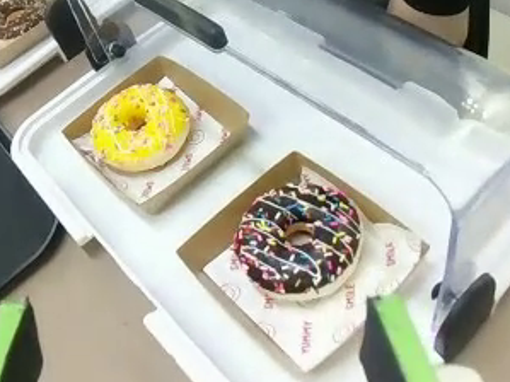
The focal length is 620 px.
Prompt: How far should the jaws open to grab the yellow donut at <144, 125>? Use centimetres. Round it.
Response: Roughly 9cm

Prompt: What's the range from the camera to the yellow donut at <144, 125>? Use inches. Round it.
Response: Roughly 23in

